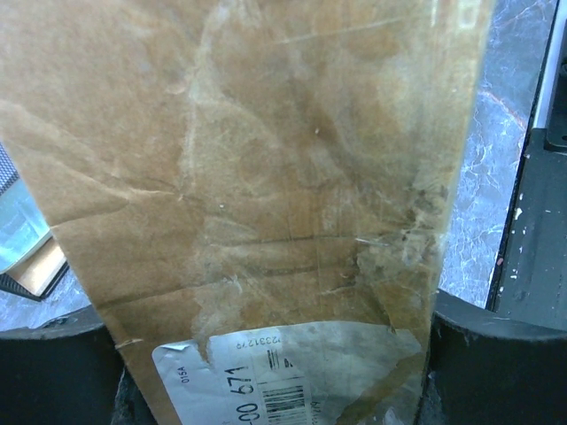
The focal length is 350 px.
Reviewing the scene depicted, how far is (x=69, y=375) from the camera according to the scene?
0.062m

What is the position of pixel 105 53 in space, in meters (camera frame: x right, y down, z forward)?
(-0.029, -0.025, 0.054)

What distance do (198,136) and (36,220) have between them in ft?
1.652

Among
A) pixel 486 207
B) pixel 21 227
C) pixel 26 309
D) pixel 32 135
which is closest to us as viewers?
pixel 32 135

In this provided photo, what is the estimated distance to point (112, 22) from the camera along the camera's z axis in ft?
0.173

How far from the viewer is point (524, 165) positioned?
0.324 meters

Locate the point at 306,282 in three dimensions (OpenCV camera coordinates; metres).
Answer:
(0.004, 0.014, 0.073)

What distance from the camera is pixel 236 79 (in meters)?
0.057

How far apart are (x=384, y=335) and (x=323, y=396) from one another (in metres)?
0.023

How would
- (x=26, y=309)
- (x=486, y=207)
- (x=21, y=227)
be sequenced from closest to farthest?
(x=486, y=207), (x=26, y=309), (x=21, y=227)

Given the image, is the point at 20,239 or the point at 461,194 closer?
the point at 461,194

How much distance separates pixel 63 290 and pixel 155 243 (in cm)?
43.8

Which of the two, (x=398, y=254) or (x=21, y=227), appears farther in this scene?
(x=21, y=227)

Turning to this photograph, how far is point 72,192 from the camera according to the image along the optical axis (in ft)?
0.201

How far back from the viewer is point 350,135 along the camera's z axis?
0.203 ft

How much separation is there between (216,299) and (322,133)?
1.61 inches

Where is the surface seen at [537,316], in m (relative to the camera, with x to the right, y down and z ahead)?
(0.190, 0.079, 0.262)

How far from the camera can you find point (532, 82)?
0.363 meters

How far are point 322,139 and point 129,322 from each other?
0.185 feet

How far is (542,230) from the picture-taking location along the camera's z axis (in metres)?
0.290

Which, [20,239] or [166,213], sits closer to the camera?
[166,213]

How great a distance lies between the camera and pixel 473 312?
8.0 cm
